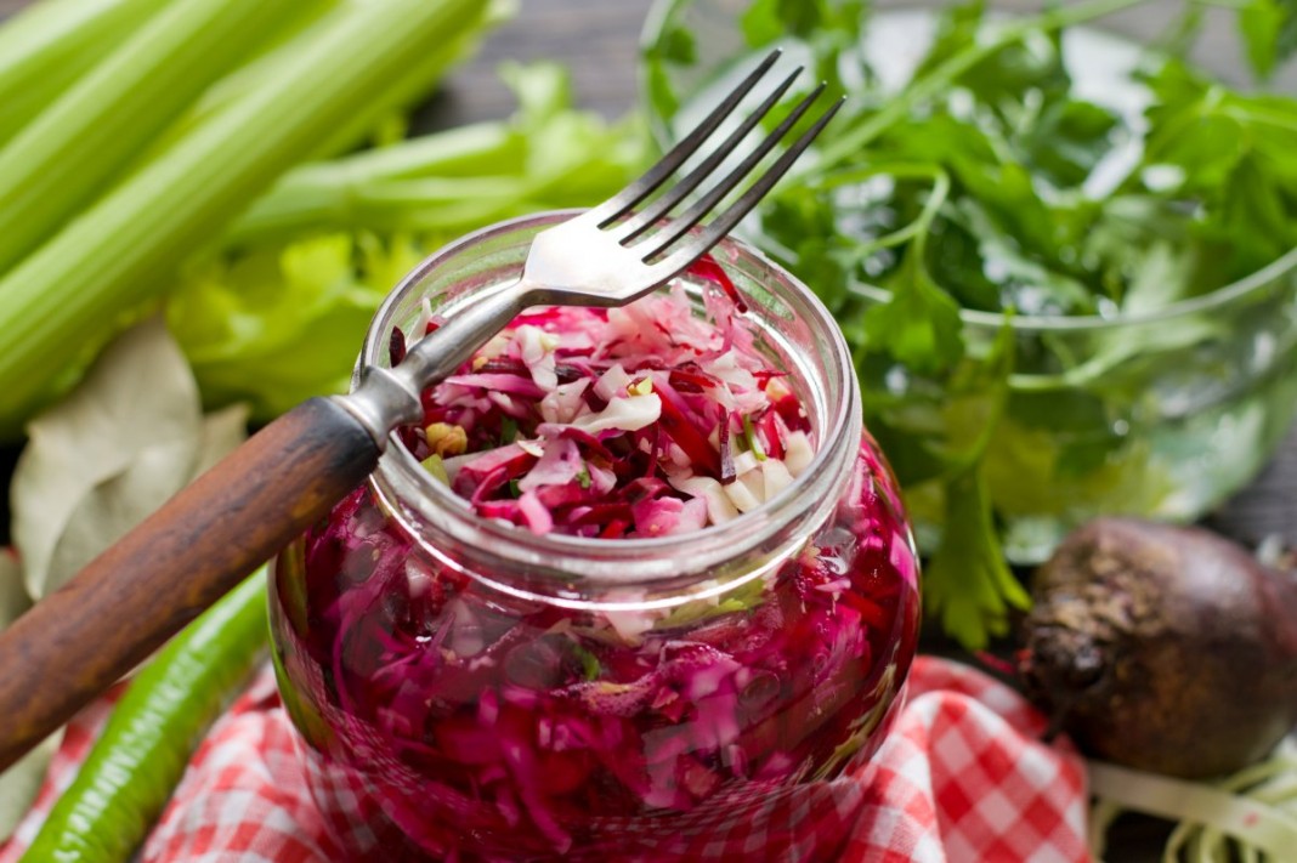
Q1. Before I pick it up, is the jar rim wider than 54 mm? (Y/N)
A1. Y.

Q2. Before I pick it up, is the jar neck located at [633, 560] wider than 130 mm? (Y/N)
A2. N.

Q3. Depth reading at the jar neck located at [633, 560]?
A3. Maybe 357 mm.

